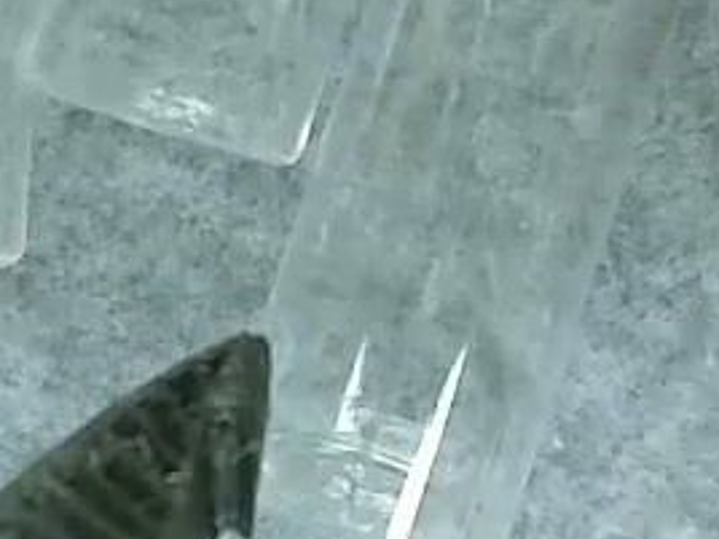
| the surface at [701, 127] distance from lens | 18.5 cm |
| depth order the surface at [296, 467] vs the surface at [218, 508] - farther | the surface at [296, 467] |
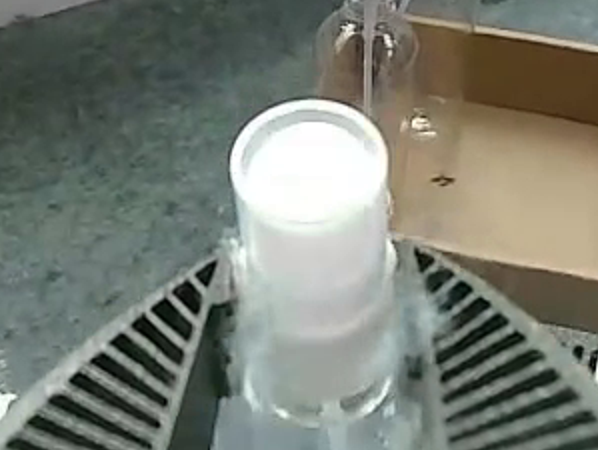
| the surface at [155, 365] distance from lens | 11.3 cm |
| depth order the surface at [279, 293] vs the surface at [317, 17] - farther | the surface at [317, 17] |
